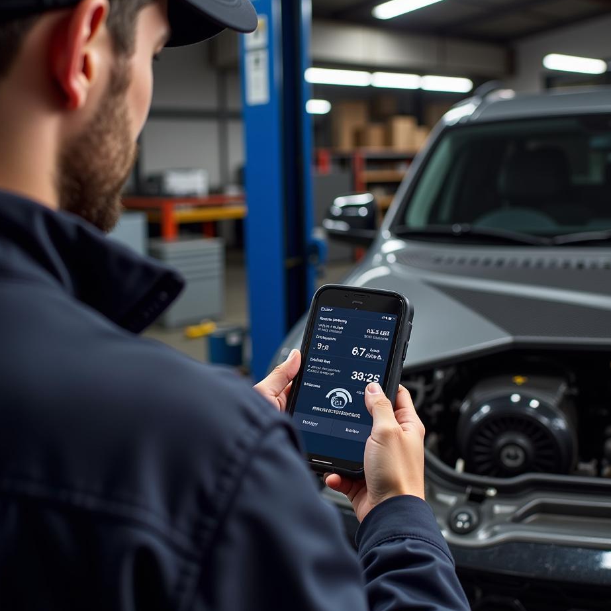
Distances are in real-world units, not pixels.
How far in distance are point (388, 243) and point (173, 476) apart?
204cm

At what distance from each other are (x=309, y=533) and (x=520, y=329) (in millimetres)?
1299

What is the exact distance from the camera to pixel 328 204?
10935 mm

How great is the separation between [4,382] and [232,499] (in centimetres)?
18

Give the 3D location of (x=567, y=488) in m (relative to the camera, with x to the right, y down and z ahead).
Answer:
(0.56, 0.39, 1.57)

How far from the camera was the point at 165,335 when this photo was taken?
6.46 meters

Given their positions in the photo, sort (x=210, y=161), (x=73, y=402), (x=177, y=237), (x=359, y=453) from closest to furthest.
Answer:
(x=73, y=402) → (x=359, y=453) → (x=177, y=237) → (x=210, y=161)

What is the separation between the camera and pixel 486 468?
173 cm

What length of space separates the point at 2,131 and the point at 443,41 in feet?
48.2

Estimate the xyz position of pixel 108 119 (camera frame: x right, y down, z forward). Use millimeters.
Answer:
(-178, -169, 663)

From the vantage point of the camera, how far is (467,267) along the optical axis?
7.11ft

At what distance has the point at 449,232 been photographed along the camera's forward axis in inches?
96.2

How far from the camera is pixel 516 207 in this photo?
2.74 m

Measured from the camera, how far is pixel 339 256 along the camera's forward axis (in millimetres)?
10916

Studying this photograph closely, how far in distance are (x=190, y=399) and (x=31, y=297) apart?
146 millimetres

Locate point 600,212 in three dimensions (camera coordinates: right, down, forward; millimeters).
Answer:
(1036, -328, 2600)

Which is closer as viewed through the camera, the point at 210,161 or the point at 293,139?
the point at 293,139

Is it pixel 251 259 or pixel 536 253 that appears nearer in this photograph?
pixel 536 253

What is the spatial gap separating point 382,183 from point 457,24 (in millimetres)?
3448

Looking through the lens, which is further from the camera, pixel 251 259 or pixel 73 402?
pixel 251 259

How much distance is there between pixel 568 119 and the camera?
2723 mm

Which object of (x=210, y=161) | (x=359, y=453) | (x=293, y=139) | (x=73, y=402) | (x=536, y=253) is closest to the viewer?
(x=73, y=402)

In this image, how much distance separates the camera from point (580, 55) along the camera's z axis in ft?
45.9
